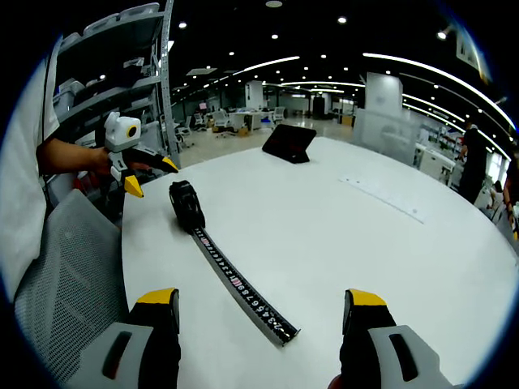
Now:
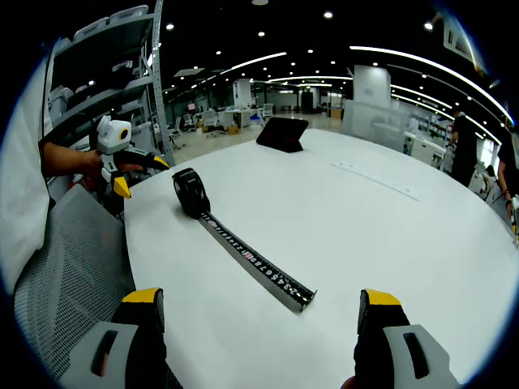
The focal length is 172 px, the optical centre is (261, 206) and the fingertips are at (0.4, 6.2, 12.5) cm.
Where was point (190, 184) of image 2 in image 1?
[183, 199]
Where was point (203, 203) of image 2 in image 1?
[197, 217]
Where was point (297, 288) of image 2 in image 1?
[281, 323]
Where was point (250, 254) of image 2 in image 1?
[239, 280]
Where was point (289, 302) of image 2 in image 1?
[271, 336]
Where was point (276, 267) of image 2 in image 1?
[263, 299]
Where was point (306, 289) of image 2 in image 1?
[290, 326]
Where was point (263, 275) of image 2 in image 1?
[248, 305]
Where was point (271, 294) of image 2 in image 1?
[255, 325]
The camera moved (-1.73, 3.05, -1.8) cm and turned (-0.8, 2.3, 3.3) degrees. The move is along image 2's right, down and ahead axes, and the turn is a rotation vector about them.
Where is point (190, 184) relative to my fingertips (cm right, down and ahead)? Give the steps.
Match in image 1: (183, 199)
Lens distortion: too large to triangulate
Depth ≈ 29.4 cm
Right of the camera ≈ -13.1 cm
Down from the camera ≈ -4.0 cm
Offset = (right, down, depth) − fingertips = (-13.1, -4.0, 29.4) − (0.4, 6.2, 12.5) = (-13.5, -10.2, 16.9) cm
If I closed now, would that point be between the fingertips? no
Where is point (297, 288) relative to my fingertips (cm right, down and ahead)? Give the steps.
Match in image 1: (281, 323)
Lens distortion: too large to triangulate
Depth ≈ 17.5 cm
Right of the camera ≈ 4.0 cm
Down from the camera ≈ 9.3 cm
Offset = (right, down, depth) − fingertips = (4.0, 9.3, 17.5) − (0.4, 6.2, 12.5) = (3.6, 3.1, 5.0) cm
If I closed now, would that point be between the fingertips? no
